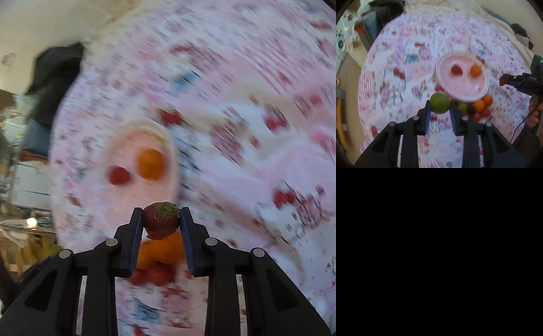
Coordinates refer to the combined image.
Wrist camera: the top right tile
Looking through the camera, the red strawberry at x=456, y=69 is about 10 in away.
The estimated depth of the small orange fruit at x=475, y=70 from the camera is 10 in.
The camera depth at the white plate at x=439, y=72 is 10 in.
The white plate at x=439, y=72 and the small orange fruit at x=475, y=70 are 5 in apart.
By my estimate, the surface at x=421, y=29 is 14 in from the camera.
A string stretched from the red strawberry at x=456, y=69 to the surface at x=418, y=126 would measure 9 in.
